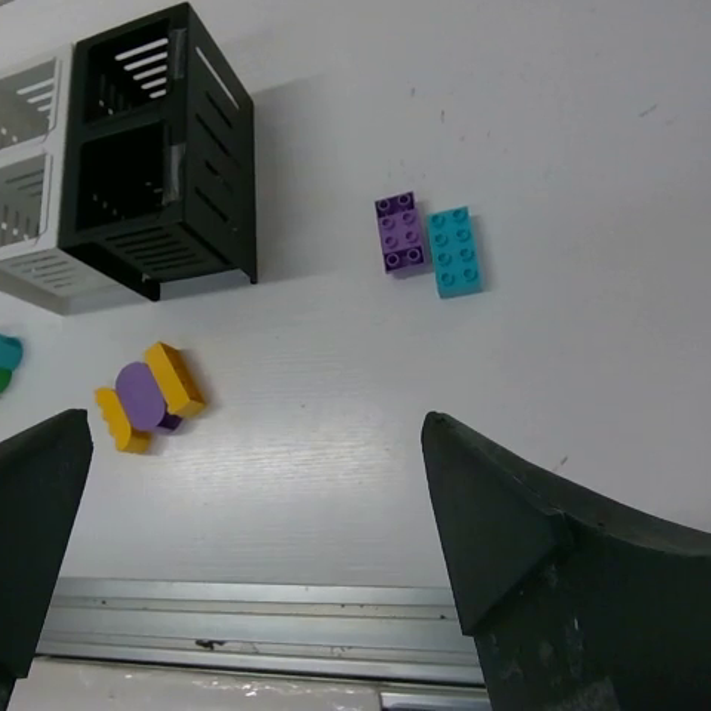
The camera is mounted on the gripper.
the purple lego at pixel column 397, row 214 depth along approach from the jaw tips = 0.30 meters.
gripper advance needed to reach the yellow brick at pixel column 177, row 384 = 0.21 meters.
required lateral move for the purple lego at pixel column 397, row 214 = Right.
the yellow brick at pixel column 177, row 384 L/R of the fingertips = Left.
